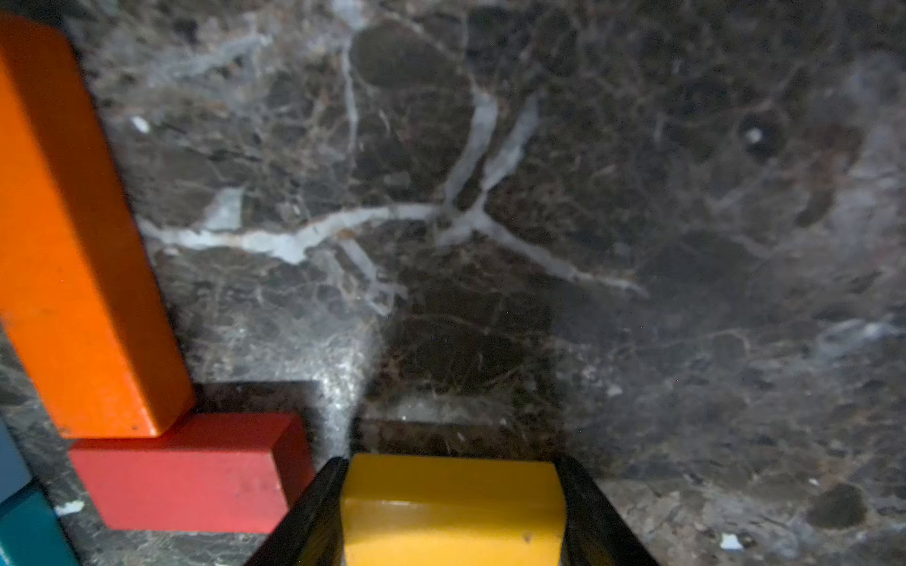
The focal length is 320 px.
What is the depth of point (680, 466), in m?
0.093
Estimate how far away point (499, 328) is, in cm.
8.4
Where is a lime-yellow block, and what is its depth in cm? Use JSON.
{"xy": [426, 511], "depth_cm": 8.2}
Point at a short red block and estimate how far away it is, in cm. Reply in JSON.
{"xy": [222, 476], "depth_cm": 8.7}
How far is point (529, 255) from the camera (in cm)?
7.7
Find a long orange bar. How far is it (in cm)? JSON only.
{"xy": [83, 317], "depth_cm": 7.4}
